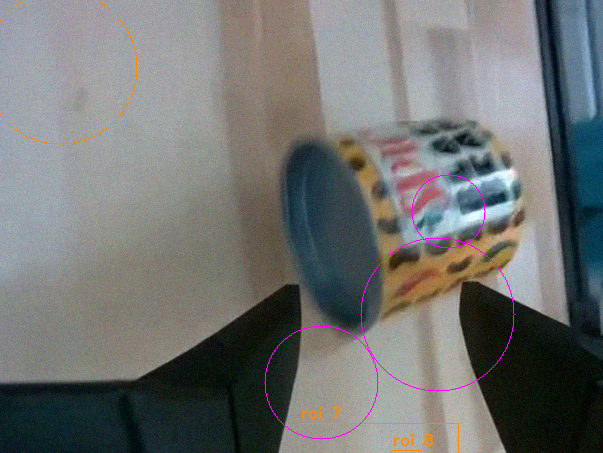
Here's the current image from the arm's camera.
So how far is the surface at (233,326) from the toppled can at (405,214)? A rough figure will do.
approximately 55 mm
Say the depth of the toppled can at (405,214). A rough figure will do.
approximately 109 mm
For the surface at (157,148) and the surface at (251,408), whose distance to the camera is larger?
the surface at (157,148)
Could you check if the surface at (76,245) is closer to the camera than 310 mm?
yes
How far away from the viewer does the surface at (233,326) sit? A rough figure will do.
approximately 81 mm
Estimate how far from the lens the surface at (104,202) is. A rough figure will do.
approximately 139 mm
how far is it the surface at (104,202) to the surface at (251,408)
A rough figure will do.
approximately 98 mm
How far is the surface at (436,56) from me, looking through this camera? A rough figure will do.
approximately 195 mm
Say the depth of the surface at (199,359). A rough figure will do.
approximately 67 mm
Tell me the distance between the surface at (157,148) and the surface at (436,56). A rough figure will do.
approximately 137 mm
